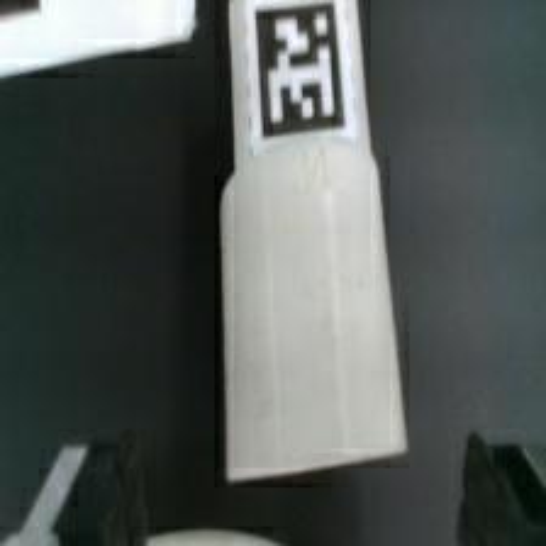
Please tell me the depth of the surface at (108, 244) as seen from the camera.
12.1 cm.

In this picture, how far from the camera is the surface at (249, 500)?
11.7 cm.

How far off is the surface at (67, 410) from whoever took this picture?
11.6 cm.

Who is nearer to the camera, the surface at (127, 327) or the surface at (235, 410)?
The surface at (235, 410).

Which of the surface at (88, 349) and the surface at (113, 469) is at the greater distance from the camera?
The surface at (88, 349).

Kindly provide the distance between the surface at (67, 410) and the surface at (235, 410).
6.3 cm.

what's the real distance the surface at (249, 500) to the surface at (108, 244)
6.2 cm.

